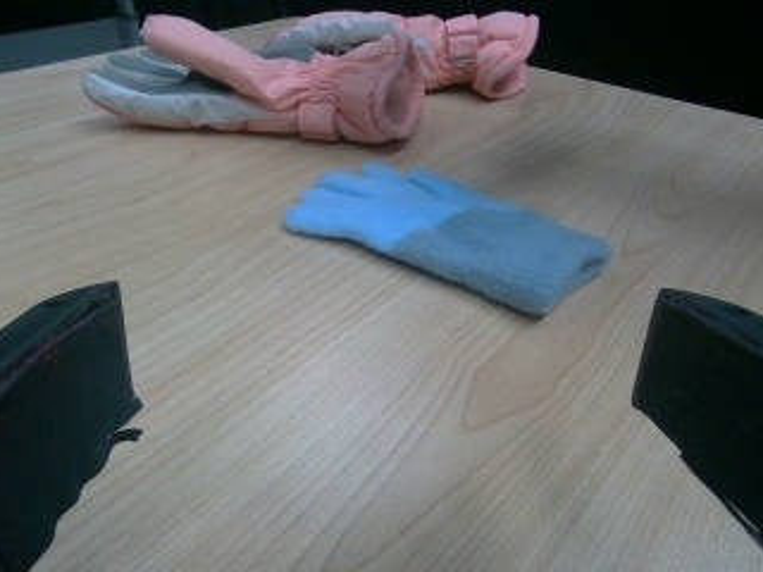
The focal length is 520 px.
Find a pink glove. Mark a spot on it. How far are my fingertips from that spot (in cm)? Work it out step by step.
Where the fingertips would meet: pixel (378, 320), depth ≈ 11.4 cm
Pink glove: pixel (349, 96), depth ≈ 28.4 cm
Forward = object depth - fingertip depth = 28.4 - 11.4 = 17.0 cm
Right of the fingertips ≈ -0.1 cm
Down from the fingertips ≈ -11.2 cm
Straight-line distance = √(forward² + right² + down²) = √(17.0² + (-0.1)² + (-11.2)²) = 20.4 cm
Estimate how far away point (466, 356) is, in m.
0.18
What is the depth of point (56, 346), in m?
0.07
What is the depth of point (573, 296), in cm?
20.4
